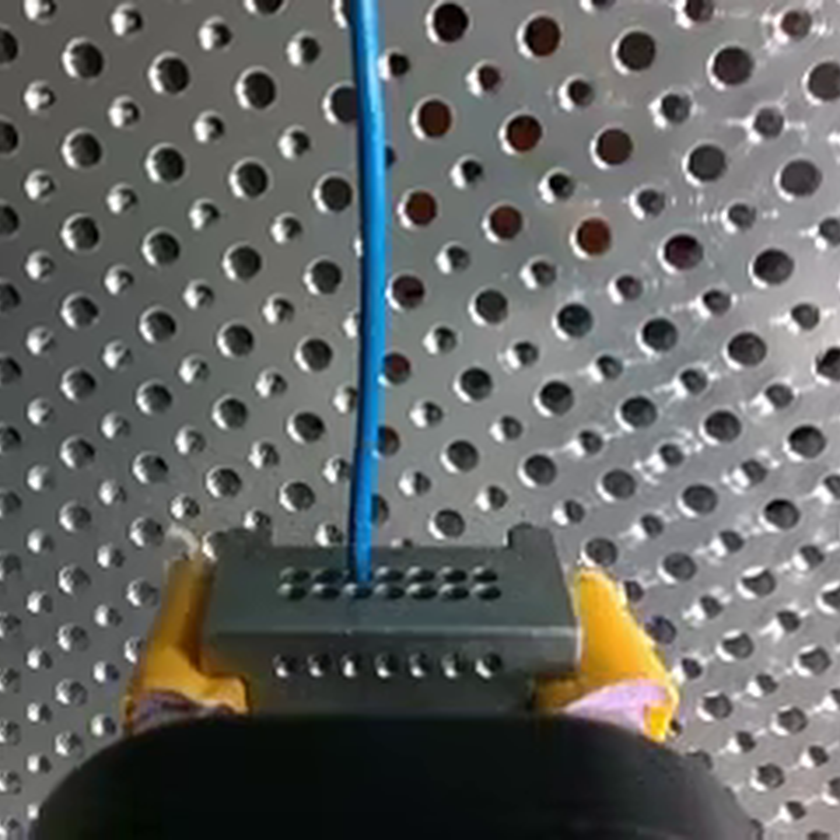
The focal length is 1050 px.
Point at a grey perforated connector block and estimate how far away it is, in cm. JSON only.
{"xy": [428, 638], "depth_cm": 11.6}
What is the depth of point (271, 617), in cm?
11.8
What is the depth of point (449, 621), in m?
0.12
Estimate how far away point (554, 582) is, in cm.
12.2
